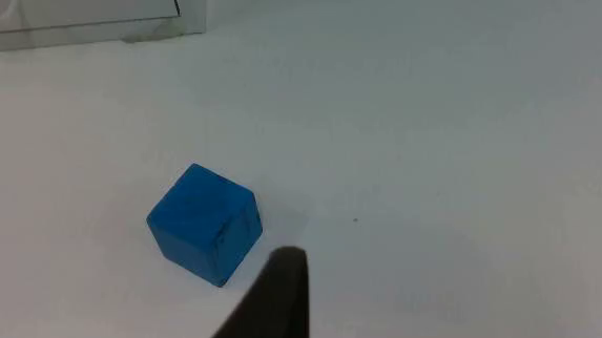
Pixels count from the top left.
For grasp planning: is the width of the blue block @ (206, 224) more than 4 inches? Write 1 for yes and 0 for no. 0
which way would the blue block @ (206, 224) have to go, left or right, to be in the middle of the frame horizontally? Right
